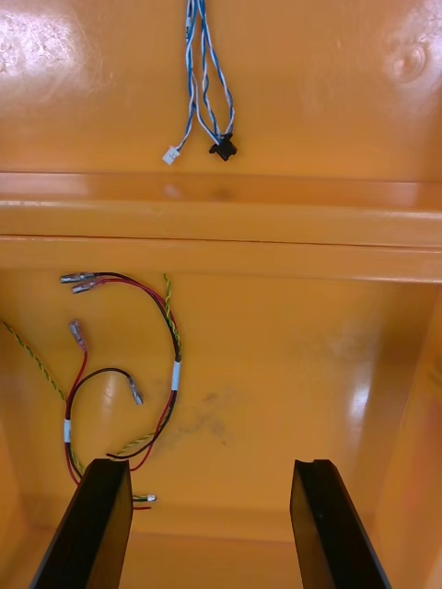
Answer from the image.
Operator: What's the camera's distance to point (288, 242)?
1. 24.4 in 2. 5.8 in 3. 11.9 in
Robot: 2
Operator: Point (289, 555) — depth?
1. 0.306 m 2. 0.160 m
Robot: 1
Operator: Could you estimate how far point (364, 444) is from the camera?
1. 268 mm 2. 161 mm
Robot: 1
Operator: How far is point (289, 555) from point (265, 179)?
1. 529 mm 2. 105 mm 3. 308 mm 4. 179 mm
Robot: 3
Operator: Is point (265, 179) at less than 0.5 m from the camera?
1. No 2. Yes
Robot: 2
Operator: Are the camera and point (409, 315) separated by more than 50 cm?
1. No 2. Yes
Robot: 1
